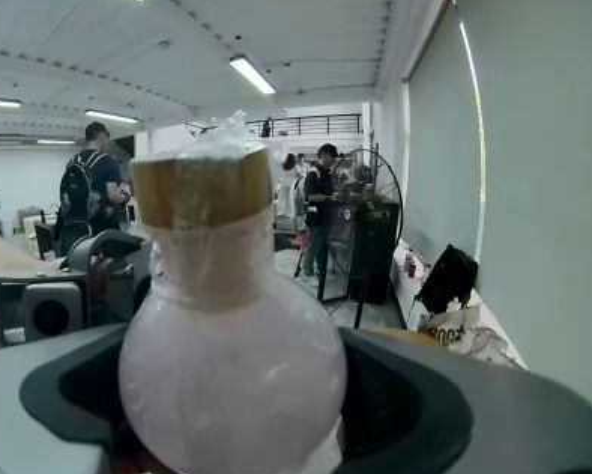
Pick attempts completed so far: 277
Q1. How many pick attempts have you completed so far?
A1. 277 pick attempts

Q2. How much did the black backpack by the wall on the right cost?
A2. Can't tell from the photo.

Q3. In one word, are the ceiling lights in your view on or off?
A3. On

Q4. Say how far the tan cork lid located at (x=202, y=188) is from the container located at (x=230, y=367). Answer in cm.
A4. Roughly 6 cm

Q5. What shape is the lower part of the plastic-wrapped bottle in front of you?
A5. Its lower part is round, like a ball.

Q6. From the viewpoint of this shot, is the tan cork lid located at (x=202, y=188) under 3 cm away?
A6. No

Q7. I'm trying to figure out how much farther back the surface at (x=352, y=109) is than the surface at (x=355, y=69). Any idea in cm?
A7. Roughly 145 cm

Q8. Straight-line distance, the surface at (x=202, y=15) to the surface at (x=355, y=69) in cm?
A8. Roughly 264 cm

